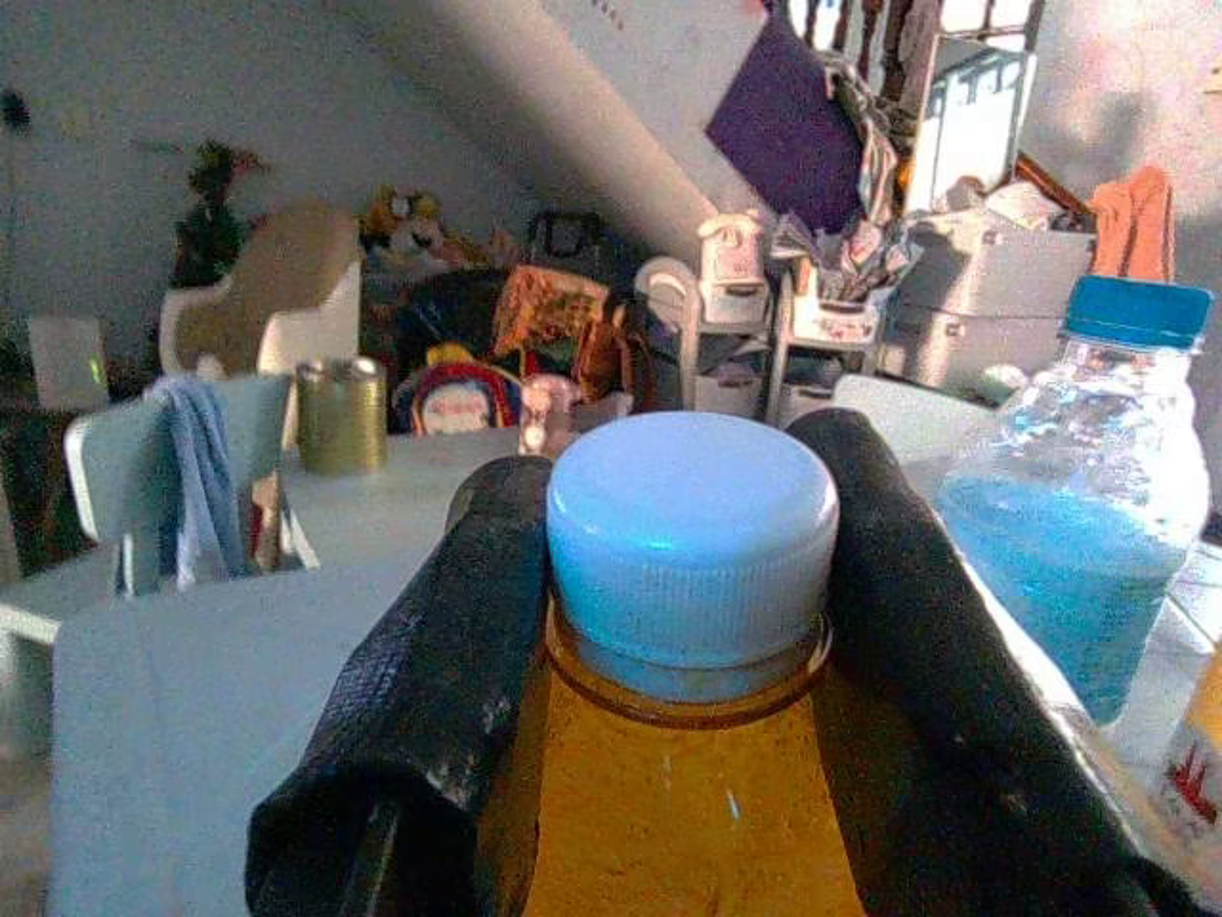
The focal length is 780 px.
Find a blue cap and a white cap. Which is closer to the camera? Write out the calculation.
Blue cap: at (1138, 312), depth ≈ 19.6 cm
White cap: at (692, 533), depth ≈ 6.6 cm
Depths: 6.6 < 19.6
Closer: white cap
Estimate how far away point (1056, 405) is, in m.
0.200
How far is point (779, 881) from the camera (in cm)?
8.3
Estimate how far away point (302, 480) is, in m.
1.194
